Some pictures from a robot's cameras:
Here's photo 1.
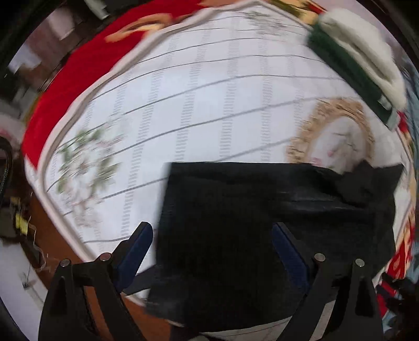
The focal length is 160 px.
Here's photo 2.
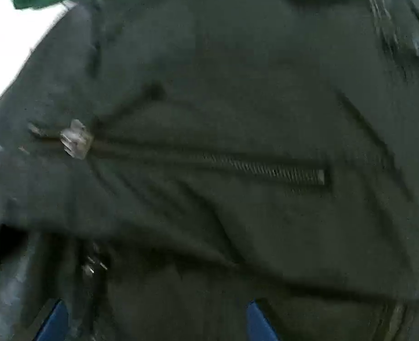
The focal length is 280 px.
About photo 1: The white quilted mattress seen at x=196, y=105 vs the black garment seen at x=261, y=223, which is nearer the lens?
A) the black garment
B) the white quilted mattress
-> A
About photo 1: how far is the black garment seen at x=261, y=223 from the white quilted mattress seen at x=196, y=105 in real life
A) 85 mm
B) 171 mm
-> B
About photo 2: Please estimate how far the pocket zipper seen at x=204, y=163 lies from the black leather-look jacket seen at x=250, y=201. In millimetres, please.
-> 29 mm.
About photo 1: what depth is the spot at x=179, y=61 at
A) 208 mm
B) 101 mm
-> A
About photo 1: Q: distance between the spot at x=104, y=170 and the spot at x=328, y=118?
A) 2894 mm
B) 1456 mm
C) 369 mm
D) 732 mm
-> C
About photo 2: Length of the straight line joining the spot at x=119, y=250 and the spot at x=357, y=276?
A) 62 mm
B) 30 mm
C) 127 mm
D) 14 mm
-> C
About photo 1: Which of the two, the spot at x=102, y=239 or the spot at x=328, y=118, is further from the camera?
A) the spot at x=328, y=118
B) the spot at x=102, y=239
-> A
